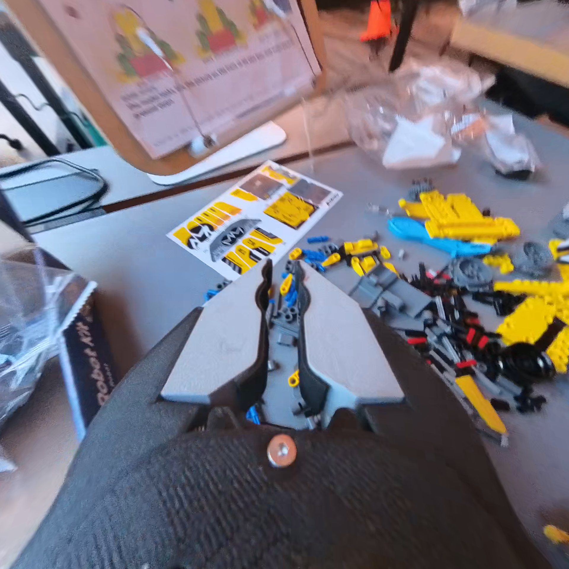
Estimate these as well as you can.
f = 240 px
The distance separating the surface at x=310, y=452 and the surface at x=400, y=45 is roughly 2.568 m.
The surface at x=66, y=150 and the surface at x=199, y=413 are 2.357 m apart.
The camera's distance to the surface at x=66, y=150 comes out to 1.635 m.
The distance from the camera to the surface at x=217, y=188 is 0.328 m.
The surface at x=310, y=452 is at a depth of 0.050 m.
